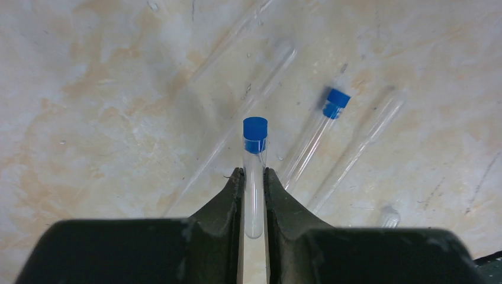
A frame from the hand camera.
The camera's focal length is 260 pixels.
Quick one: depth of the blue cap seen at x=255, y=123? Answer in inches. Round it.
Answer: 5 in.
